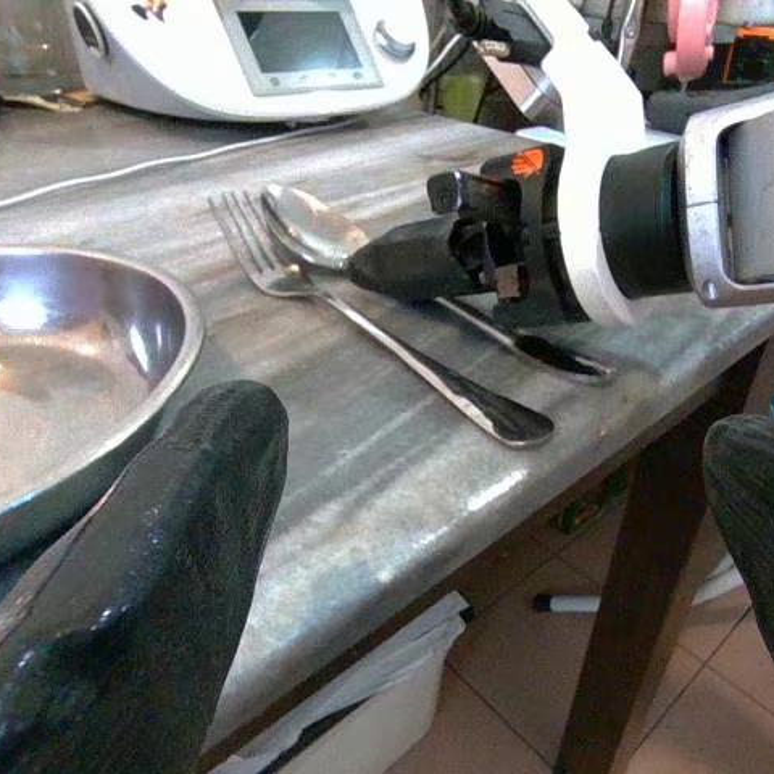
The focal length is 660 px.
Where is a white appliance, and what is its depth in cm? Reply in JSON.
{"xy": [223, 60], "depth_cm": 48.5}
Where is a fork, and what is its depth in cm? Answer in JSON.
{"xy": [273, 266], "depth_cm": 30.0}
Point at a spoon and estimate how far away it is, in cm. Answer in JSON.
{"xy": [320, 233], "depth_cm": 32.1}
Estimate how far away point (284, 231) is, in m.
0.323
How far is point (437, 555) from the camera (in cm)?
17.4
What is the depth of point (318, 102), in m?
0.520
